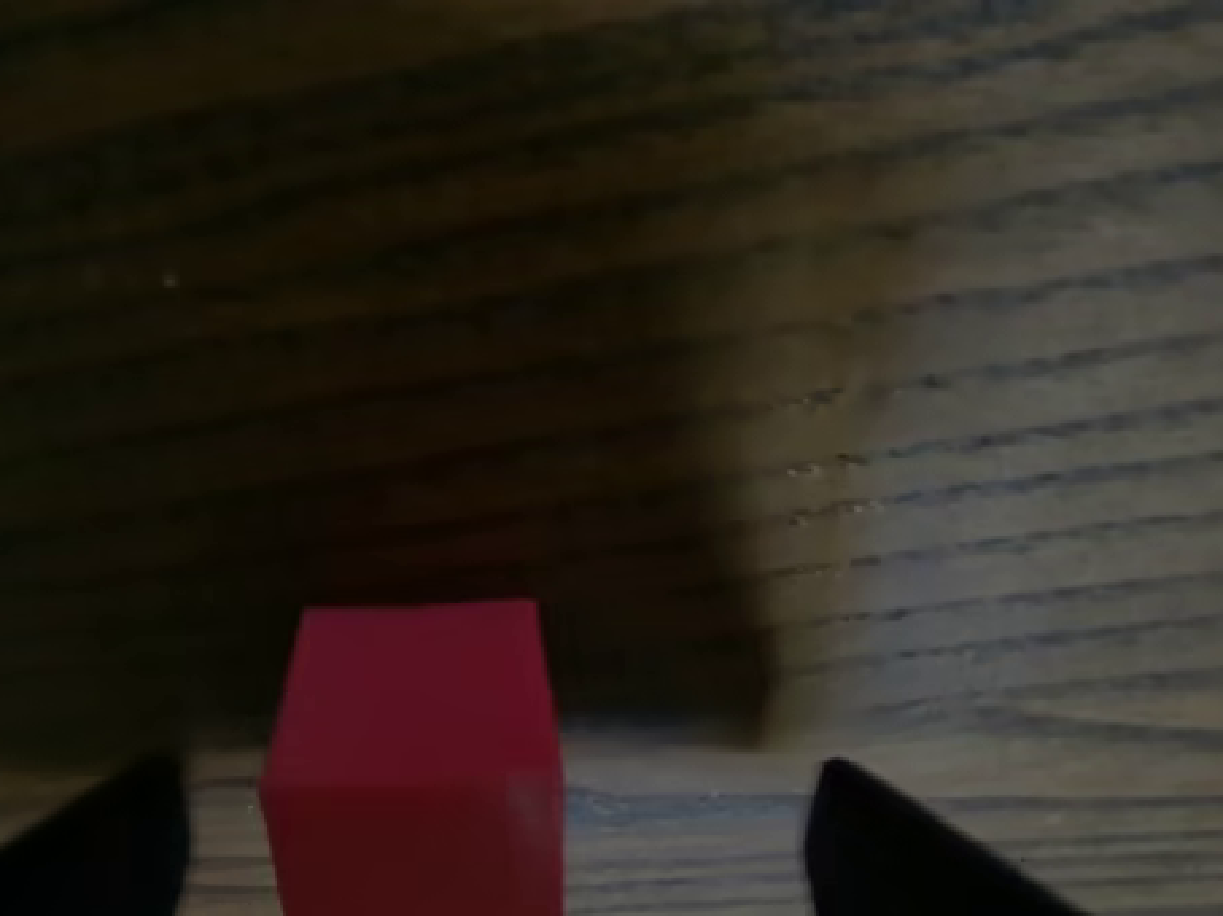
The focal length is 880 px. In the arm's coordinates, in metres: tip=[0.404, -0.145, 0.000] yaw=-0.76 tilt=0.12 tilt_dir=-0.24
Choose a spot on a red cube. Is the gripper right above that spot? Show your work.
Red cube: at (410, 790)
Going straight down, the gripper lands at: (484, 766)
Offset right in the image ≈ -0.007 m
Offset up in the image ≈ 0.021 m (as if seen from straight overhead; perspective puts the point's pixel below the landing spot)
Image right, in the arm's axes = (cos(yaw), sin(yaw)) = (cos(-0.76), sin(-0.76)) = (0.725, -0.689)
Image up, in the arm's axes = (-sin(yaw), cos(yaw)) = (0.689, 0.725)
Move = offset right × image right + offset up × image up = -0.007 × (0.725, -0.689) + 0.021 × (0.689, 0.725) = (0.009, 0.020) m
New position = tip + move = (0.404, -0.145) + (0.009, 0.020) = (0.413, -0.125) m
Length of the move = √(0.009² + 0.020²) = 0.022 m
Lined up (within 0.02 m)? 0.022 ≥ 0.02, so no
